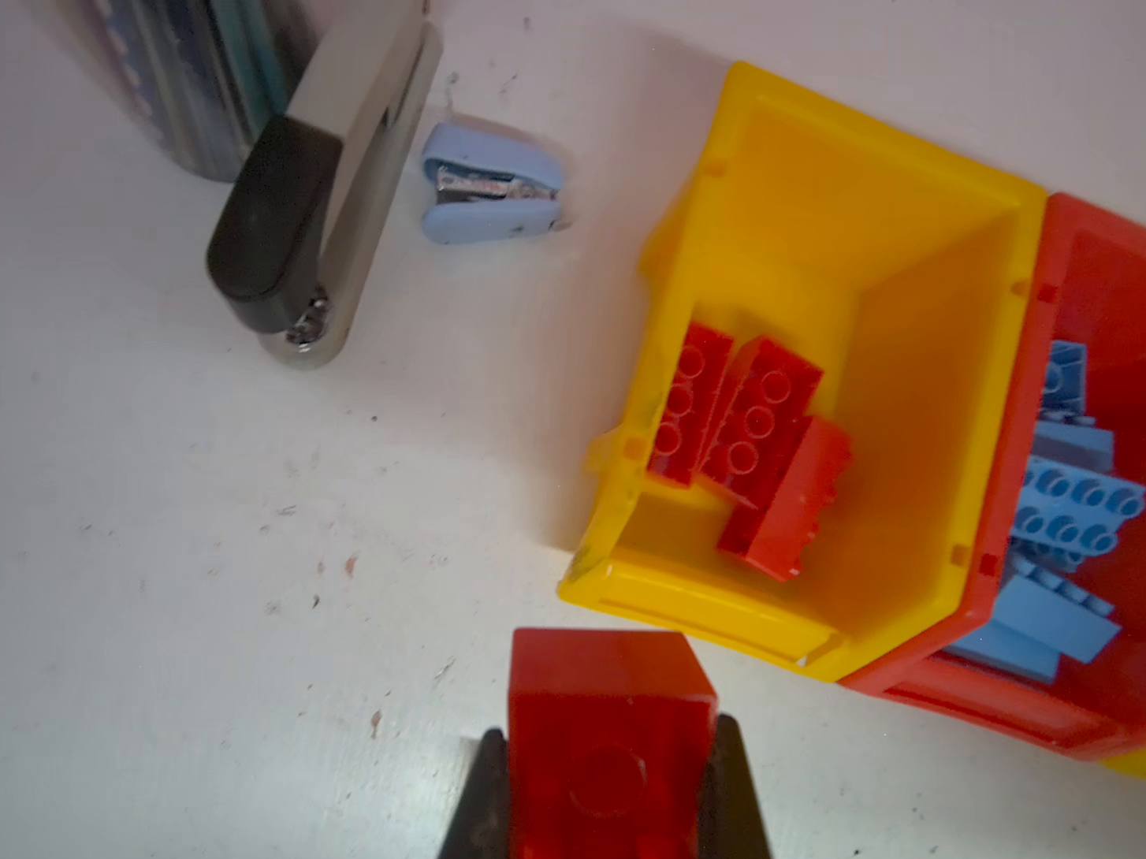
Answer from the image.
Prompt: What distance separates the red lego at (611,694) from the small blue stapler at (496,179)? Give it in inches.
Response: 8.1 in.

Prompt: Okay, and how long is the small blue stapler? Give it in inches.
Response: 2.1 in.

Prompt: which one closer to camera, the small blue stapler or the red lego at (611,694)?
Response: The red lego.

